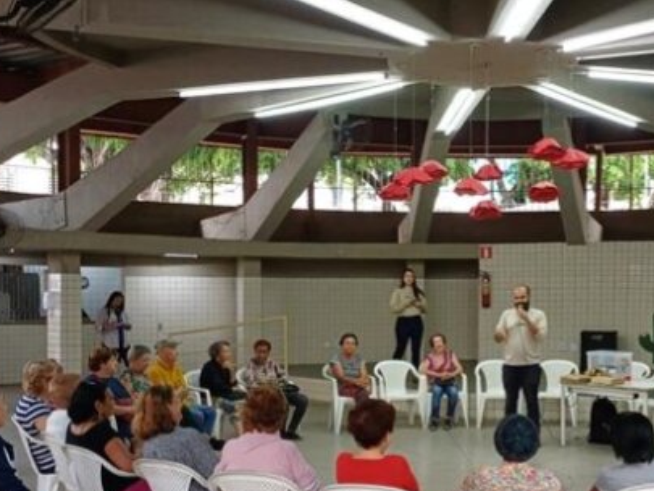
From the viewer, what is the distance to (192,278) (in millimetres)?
12814

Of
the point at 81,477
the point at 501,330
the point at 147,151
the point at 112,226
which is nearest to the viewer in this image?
the point at 81,477

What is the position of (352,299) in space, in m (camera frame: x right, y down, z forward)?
(0.45, 0.93, 13.35)

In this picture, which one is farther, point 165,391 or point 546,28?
point 546,28

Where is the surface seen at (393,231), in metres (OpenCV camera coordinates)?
(1.14, -0.23, 13.40)

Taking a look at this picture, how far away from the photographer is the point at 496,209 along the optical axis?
6.44m

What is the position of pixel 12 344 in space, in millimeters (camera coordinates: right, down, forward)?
(-4842, 1543, 12346)

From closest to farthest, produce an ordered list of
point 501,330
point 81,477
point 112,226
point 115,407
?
point 81,477 < point 115,407 < point 501,330 < point 112,226

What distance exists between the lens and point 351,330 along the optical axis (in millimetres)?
13408

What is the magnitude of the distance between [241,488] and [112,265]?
362 inches

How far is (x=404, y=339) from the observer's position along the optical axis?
36.2 feet

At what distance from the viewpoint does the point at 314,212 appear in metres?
13.4

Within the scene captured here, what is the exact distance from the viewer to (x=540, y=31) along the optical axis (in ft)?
19.0

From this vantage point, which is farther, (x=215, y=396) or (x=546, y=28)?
(x=215, y=396)

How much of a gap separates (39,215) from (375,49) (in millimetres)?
6090

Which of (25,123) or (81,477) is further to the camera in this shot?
(25,123)

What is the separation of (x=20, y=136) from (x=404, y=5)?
14.7ft

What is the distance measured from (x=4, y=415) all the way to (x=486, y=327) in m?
7.16

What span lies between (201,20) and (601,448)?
514 cm

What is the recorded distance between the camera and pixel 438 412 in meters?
8.22

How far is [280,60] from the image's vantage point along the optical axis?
695 centimetres

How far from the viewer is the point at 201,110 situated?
9158mm

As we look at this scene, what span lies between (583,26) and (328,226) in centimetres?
824
